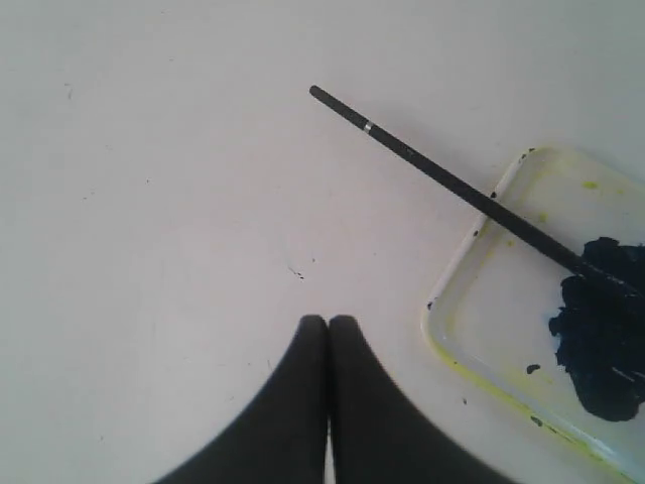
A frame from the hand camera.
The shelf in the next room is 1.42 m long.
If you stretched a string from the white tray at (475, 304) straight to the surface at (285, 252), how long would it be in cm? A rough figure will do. 15 centimetres
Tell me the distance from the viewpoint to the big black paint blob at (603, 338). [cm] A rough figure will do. 35 centimetres
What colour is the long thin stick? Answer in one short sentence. The stick is black.
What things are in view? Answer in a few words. A thin stick, a tray, a dark blob and gripper fingers
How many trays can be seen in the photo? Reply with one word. One
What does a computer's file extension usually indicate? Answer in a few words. The type of file
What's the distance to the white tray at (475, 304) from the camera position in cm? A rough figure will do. 37 centimetres
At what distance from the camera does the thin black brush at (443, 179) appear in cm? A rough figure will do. 37 centimetres
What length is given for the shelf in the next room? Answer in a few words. 1.42 m
